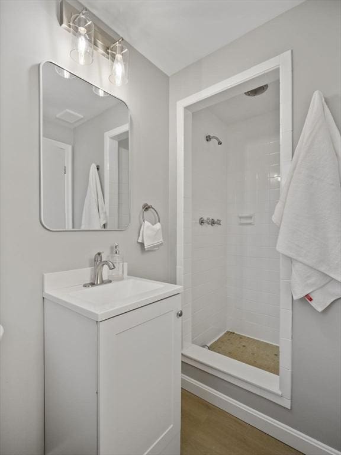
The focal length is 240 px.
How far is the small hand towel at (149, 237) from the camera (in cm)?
177.2
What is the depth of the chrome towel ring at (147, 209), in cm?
180.2
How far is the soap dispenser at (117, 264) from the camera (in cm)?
150.1
